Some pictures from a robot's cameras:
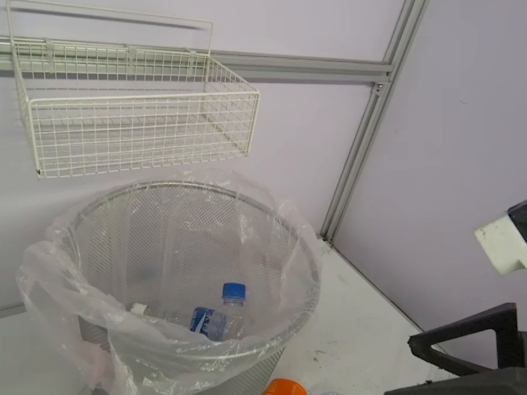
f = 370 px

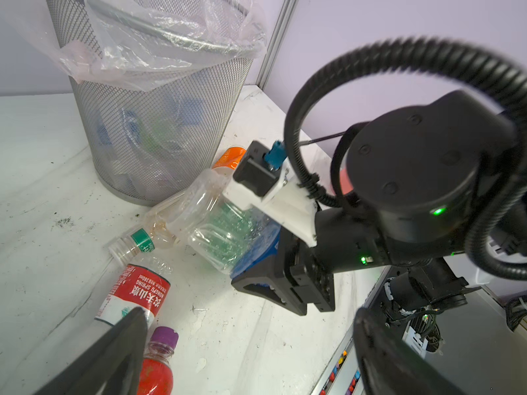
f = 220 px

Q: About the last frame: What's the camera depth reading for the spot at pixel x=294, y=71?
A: Along the camera's viewing axis, the spot at pixel x=294, y=71 is 819 mm out.
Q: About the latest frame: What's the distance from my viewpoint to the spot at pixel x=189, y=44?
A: The spot at pixel x=189, y=44 appears at a camera distance of 199 mm.
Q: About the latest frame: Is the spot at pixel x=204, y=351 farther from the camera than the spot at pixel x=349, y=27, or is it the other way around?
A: Comparing the spot at pixel x=204, y=351 with the spot at pixel x=349, y=27, the object at greater depth is the spot at pixel x=349, y=27.
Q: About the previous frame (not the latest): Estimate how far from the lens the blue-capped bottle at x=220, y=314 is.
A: Seen from the camera, the blue-capped bottle at x=220, y=314 lies at a depth of 496 mm.
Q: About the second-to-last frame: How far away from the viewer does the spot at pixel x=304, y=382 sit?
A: Measured from the camera, the spot at pixel x=304, y=382 is 606 mm away.
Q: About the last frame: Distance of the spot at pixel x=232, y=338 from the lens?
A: Along the camera's viewing axis, the spot at pixel x=232, y=338 is 325 mm out.
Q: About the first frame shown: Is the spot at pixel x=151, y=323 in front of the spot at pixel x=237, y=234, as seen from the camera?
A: yes
